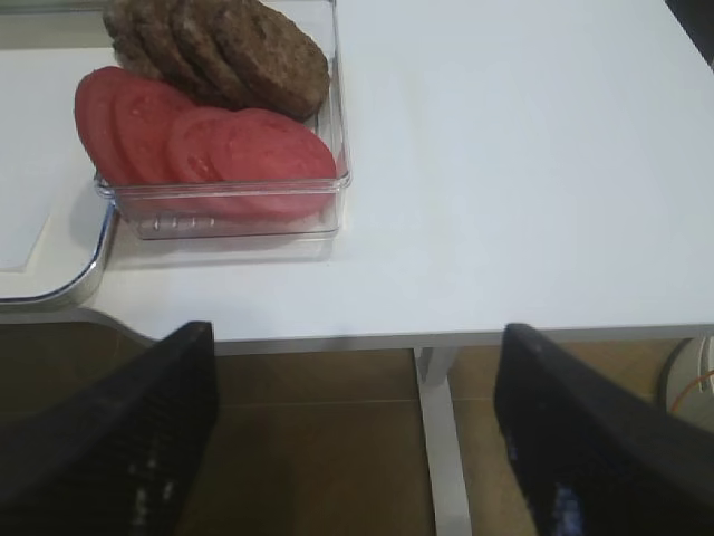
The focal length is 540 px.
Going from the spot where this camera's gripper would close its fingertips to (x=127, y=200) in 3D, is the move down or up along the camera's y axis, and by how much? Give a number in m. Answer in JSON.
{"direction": "up", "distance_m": 0.052}

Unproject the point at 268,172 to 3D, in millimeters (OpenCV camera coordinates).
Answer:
(-54, -46, 320)

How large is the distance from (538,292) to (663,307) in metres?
0.069

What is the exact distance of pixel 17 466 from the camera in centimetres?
6.2

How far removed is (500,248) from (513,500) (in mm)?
777

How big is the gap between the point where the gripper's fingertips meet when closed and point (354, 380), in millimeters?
1004

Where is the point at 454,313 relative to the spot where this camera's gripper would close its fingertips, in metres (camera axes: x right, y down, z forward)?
(0.053, 0.009, 0.178)

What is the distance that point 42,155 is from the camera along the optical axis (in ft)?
1.170

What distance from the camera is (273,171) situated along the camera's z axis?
32.2 centimetres

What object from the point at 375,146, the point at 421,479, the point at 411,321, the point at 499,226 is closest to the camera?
the point at 411,321

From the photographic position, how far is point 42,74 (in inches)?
15.93

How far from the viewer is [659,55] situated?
17.65 inches

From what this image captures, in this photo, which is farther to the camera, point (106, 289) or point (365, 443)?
point (365, 443)

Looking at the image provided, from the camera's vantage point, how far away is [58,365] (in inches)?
44.13

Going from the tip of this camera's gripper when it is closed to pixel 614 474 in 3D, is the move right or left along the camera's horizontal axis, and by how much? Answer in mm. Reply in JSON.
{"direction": "right", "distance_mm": 34}

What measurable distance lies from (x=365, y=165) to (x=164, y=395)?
286 millimetres

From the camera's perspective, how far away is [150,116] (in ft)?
1.019

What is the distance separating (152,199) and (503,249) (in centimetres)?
20.2

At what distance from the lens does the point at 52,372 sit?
1111mm

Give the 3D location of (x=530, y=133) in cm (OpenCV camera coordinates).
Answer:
(12.1, -8.4, 38.9)

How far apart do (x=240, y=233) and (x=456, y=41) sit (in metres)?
0.254

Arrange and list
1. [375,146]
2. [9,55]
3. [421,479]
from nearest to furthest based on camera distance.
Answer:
[375,146] < [9,55] < [421,479]

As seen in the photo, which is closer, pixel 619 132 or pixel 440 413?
pixel 619 132

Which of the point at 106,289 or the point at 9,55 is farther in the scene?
the point at 9,55

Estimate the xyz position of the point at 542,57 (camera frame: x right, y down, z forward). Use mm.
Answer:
(147, -156, 441)

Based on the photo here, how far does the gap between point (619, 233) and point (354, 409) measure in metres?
0.814

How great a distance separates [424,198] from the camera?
0.349m
